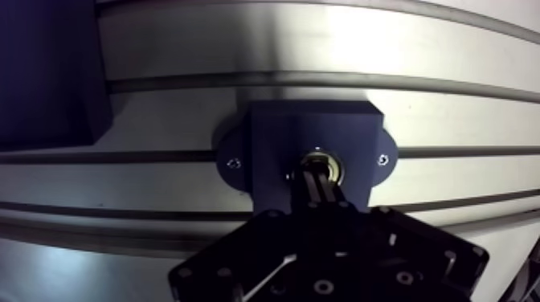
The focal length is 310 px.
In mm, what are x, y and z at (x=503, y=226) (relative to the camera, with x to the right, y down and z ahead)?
(244, 72, 230)

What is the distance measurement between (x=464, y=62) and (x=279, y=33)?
5.07 inches

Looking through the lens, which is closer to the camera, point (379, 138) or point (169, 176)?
point (379, 138)

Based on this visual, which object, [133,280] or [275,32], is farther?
[133,280]

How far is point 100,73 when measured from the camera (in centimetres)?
16.5

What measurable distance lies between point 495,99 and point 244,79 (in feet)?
0.619

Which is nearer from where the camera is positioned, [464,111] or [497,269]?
[464,111]

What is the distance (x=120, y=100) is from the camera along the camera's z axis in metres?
0.181

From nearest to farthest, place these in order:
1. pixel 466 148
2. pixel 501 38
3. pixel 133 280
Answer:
1. pixel 501 38
2. pixel 466 148
3. pixel 133 280

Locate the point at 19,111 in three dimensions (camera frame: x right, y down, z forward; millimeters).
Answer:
(-173, -31, 173)

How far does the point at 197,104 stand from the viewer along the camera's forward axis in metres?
0.184

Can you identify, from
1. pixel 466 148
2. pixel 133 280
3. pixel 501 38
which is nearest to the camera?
pixel 501 38

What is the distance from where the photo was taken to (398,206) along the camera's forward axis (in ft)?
0.741

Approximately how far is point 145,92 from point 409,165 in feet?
0.614

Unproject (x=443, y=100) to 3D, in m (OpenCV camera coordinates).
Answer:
(0.128, -0.037, 0.183)

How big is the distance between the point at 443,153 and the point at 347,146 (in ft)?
0.320

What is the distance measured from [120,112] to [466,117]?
242 millimetres

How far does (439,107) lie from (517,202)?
0.550ft

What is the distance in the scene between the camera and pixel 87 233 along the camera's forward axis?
0.233 meters

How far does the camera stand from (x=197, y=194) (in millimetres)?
214

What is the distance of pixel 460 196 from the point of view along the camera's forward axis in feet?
0.722

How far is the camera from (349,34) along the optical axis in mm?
165

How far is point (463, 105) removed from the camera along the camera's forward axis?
0.184m
